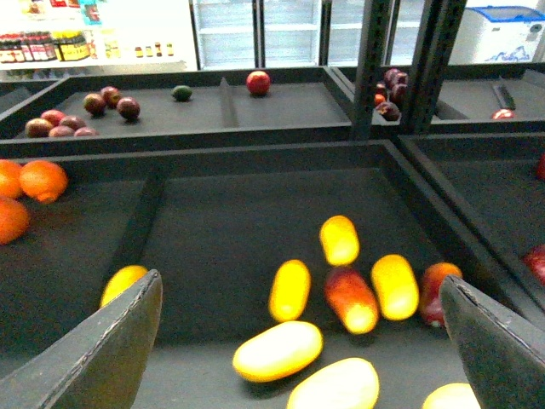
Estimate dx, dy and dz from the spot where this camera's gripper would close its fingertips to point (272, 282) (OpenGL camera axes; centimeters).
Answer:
(-0.7, -10.7, -49.5)

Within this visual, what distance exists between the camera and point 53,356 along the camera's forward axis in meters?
0.065

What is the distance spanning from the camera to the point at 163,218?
2.488 ft

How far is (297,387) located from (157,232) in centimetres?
45.3

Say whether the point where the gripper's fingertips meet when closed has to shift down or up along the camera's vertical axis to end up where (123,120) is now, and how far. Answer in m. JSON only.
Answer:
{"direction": "up", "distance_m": 0.333}

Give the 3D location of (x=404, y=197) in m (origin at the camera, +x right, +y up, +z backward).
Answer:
(0.308, 0.026, -0.789)

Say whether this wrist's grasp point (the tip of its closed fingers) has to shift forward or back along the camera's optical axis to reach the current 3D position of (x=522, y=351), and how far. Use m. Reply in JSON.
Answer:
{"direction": "back", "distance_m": 0.029}

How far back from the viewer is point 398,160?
32.41 inches

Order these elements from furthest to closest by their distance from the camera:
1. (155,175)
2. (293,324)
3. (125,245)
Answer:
(155,175) > (125,245) > (293,324)

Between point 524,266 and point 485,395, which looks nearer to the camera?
point 485,395

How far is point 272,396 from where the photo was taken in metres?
0.420

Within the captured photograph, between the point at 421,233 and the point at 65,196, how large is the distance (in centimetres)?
83.3

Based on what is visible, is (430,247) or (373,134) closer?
(430,247)

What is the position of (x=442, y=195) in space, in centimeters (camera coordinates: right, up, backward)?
(35.2, 2.7, -70.0)

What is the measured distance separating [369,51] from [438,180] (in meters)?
0.342

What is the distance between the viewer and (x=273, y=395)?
0.421 meters

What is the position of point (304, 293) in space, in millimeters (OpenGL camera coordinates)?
(49, -132, -525)

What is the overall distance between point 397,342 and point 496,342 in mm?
453

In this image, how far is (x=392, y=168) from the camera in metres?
0.845

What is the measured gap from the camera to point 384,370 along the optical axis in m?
0.445

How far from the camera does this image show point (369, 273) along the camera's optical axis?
0.610 m

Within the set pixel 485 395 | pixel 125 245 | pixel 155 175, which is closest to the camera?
pixel 485 395

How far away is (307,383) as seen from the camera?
39.7 centimetres

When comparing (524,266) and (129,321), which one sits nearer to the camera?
(129,321)

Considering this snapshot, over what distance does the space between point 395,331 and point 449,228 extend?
239mm

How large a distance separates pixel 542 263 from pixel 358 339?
1.050 feet

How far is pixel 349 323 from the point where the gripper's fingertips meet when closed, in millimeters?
412
